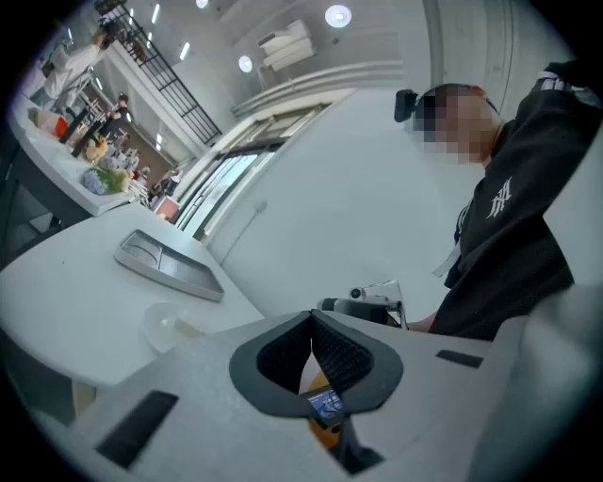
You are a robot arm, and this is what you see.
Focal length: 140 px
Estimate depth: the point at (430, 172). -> 749 millimeters
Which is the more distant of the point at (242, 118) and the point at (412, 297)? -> The point at (242, 118)
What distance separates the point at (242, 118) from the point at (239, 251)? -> 5418 millimeters
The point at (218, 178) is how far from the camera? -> 2685 millimeters
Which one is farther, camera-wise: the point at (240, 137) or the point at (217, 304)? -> The point at (240, 137)
